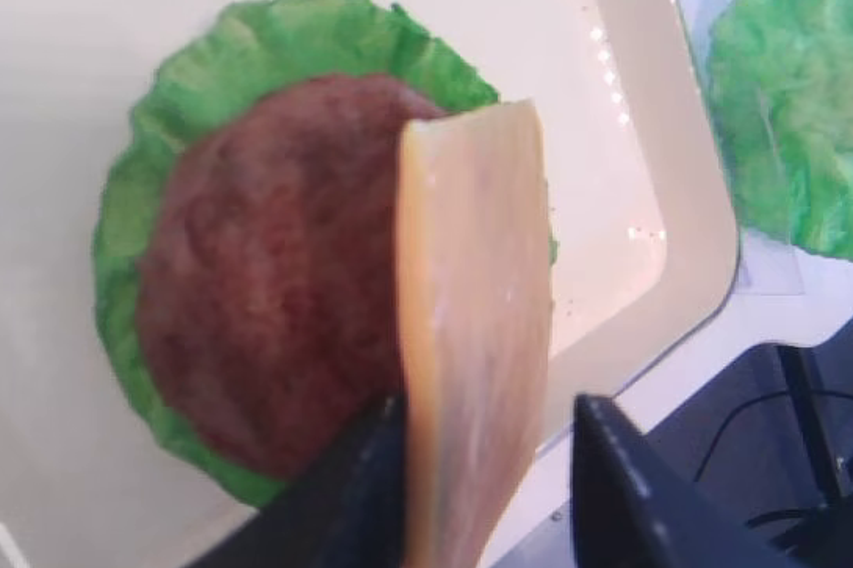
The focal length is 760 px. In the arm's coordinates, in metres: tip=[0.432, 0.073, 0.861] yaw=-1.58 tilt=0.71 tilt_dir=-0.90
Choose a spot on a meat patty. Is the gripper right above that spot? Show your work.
Meat patty: pixel (268, 330)
Going straight down, the gripper lands at: (372, 392)
Gap right in the picture ≈ -0.022 m
Gap up in the picture ≈ 0.014 m
Picture right, in the arm's axes = (cos(yaw), sin(yaw)) = (cos(-1.58), sin(-1.58)) = (-0.009, -1.000)
Picture up, in the arm's axes = (-sin(yaw), cos(yaw)) = (1.000, -0.009)
Move = gap right × picture right + gap up × picture up = -0.022 × (-0.009, -1.000) + 0.014 × (1.000, -0.009) = (0.014, 0.022) m
Target = tip + move = (0.432, 0.073) + (0.014, 0.022) = (0.446, 0.095) m
Distance to move = √(0.014² + 0.022²) = 0.026 m
Lined up (within 0.02 m)? 0.026 ≥ 0.02, so no
